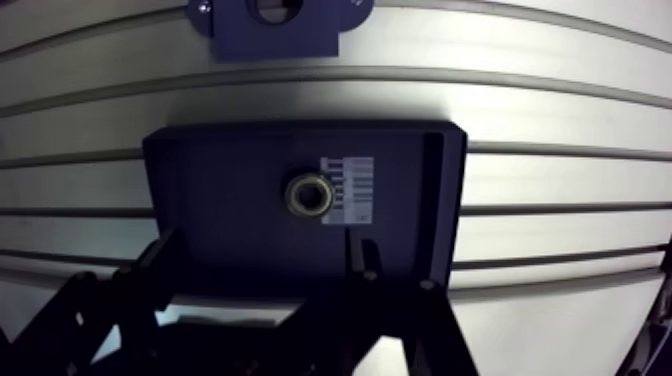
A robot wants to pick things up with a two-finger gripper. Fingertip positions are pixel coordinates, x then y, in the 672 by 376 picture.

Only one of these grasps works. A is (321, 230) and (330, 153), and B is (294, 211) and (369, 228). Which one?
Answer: A

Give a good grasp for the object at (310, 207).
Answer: [[272, 183], [349, 200]]

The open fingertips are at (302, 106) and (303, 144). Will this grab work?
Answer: Yes

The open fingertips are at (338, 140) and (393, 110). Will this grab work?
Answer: No

